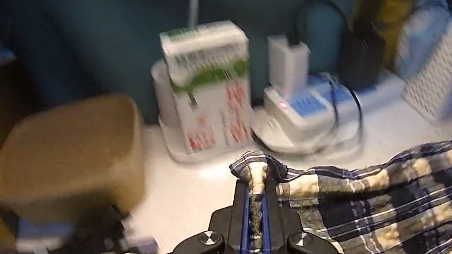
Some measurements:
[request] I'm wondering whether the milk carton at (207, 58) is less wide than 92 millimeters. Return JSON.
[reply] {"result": true}
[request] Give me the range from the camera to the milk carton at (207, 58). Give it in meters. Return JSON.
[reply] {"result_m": 0.193}
